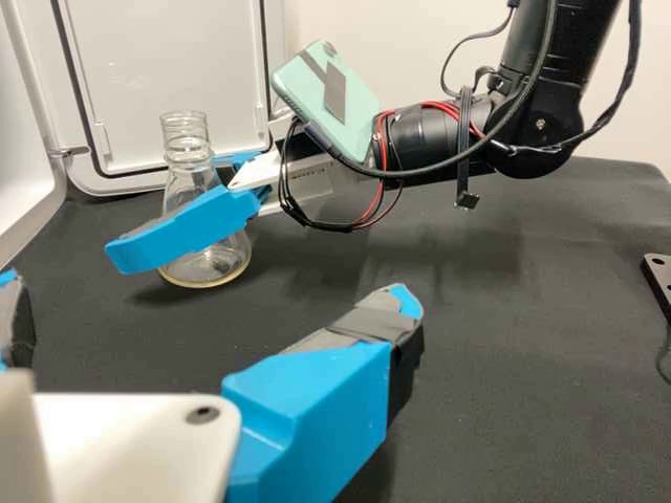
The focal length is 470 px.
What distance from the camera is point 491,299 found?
384mm

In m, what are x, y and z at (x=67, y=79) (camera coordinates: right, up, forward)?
(-0.266, 0.175, 0.478)

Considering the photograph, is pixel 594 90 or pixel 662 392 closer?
pixel 662 392

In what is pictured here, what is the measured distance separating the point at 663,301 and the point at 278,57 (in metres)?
0.478

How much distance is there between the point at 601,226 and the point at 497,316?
0.722 ft

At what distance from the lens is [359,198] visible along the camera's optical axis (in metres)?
0.560

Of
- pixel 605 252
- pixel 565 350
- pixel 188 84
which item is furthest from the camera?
pixel 188 84

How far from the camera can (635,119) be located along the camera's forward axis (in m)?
0.657

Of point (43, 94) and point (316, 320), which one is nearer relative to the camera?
point (316, 320)

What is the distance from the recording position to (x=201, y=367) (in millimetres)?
313

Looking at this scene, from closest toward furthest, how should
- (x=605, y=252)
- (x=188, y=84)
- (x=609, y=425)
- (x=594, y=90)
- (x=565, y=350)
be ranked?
(x=609, y=425) → (x=565, y=350) → (x=605, y=252) → (x=188, y=84) → (x=594, y=90)

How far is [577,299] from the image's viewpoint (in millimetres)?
386

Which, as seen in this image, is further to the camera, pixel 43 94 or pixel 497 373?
pixel 43 94

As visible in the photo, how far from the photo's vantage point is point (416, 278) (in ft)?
1.342

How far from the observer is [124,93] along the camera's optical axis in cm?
51.2

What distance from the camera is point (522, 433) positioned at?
27.0cm

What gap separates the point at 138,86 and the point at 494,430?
482 millimetres

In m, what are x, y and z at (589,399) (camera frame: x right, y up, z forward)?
(0.158, -0.090, 0.293)

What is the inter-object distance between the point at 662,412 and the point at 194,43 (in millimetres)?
537

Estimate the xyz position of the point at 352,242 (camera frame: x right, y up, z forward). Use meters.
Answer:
(0.020, 0.011, 0.465)

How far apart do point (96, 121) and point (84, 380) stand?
0.317 meters

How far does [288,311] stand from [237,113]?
32.3 cm

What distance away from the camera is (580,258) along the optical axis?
44.3 cm
